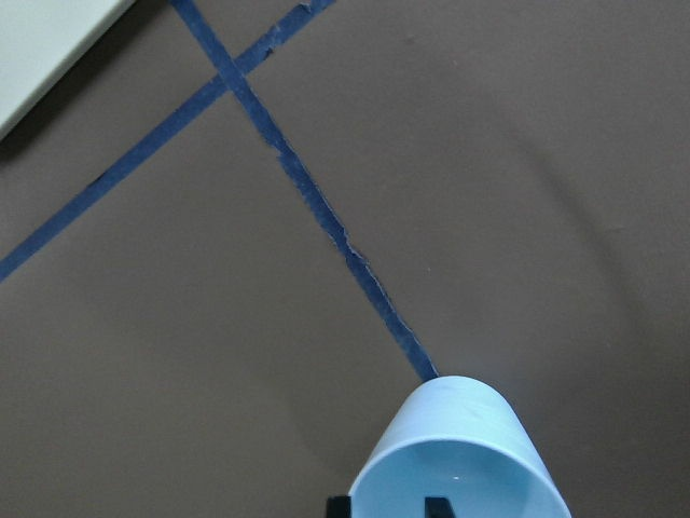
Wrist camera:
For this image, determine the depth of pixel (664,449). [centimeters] Around 22.5 centimetres.
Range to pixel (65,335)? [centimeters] Around 29.0 centimetres.
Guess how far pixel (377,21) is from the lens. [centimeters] Around 22.9 centimetres.
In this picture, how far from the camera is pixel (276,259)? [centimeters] Around 25.5 centimetres.
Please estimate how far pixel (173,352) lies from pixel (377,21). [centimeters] Around 20.1 centimetres.
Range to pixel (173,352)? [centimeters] Around 27.6 centimetres.
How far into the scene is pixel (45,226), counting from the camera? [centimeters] Around 28.4 centimetres.
